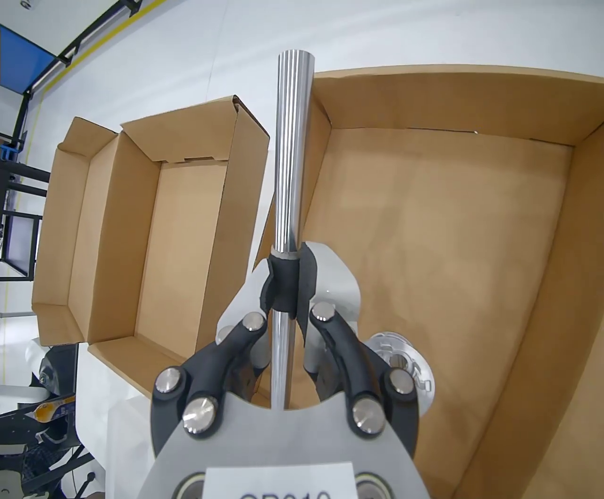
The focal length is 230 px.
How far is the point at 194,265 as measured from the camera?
310 millimetres

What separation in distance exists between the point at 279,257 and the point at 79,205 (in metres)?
0.522

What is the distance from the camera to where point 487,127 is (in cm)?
17.3

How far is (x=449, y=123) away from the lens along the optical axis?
7.27 inches

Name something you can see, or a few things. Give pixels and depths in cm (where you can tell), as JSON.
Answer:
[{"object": "long polished steel rod", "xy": [293, 156], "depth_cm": 9.9}, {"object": "hub", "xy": [401, 364]}]

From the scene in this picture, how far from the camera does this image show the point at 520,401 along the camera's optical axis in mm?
148

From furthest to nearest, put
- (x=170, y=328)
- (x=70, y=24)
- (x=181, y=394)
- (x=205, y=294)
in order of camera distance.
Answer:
1. (x=70, y=24)
2. (x=170, y=328)
3. (x=205, y=294)
4. (x=181, y=394)

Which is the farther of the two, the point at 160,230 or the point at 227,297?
the point at 160,230

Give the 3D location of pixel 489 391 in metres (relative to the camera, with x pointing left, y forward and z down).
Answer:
(-0.151, 0.164, 0.112)

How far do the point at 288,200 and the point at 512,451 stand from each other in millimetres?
225

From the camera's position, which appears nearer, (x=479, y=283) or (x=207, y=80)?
(x=479, y=283)

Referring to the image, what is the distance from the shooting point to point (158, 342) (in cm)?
32.6

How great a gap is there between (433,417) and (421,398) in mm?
71

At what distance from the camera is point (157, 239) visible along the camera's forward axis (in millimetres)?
348

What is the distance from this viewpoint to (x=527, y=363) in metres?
0.153

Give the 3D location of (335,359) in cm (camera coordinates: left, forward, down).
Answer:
(-1.3, 7.4, 3.7)

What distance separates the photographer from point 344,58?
0.816ft

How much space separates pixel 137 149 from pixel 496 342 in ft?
1.518
